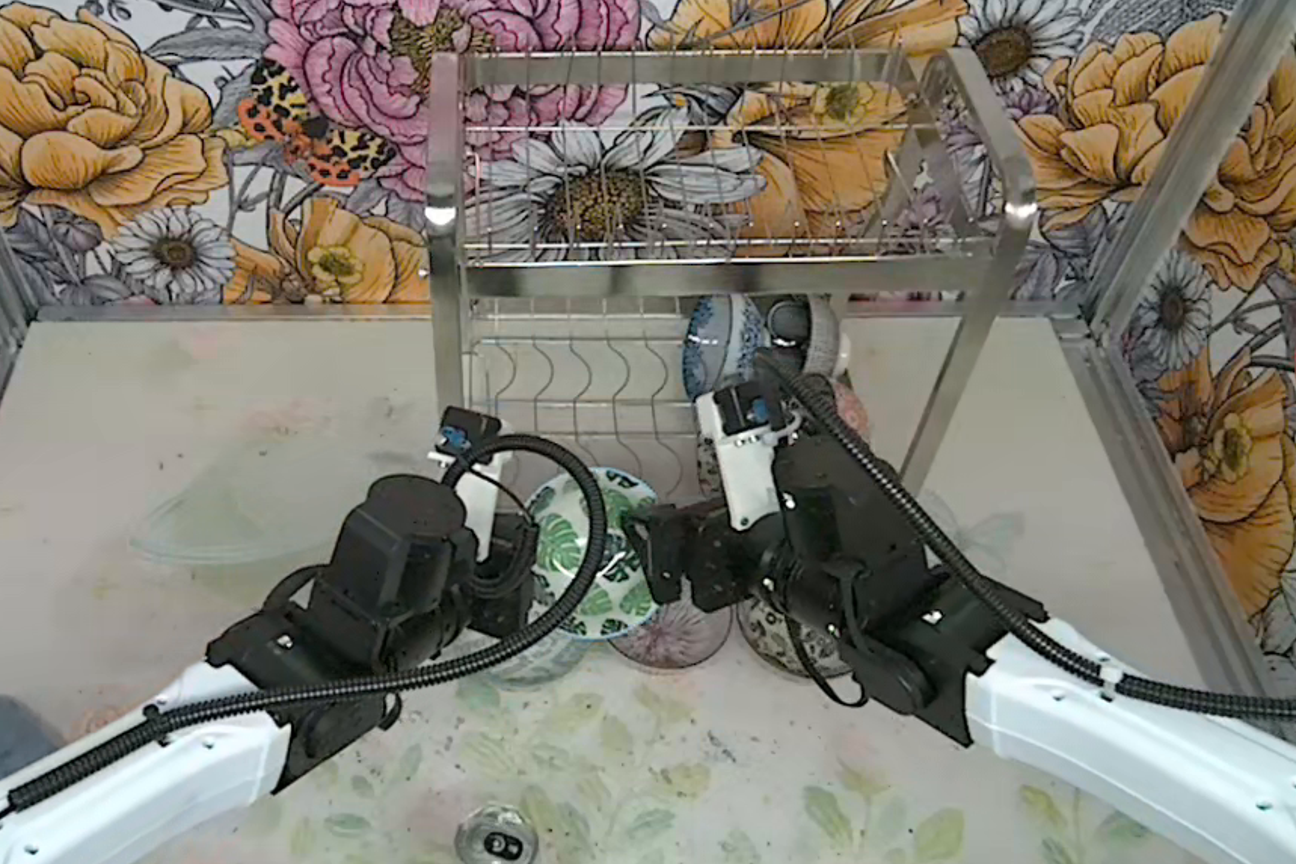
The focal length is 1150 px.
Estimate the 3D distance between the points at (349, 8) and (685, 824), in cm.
73.6
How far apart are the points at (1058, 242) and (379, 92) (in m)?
0.732
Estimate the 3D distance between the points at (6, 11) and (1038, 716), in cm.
96.3
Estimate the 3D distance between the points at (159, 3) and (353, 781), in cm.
67.5
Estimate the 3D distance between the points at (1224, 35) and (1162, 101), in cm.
7.7
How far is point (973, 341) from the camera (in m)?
0.835
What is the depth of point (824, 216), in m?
1.176
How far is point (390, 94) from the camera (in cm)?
106.0
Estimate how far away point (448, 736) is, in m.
0.927
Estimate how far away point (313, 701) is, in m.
0.579
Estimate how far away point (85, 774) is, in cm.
49.9
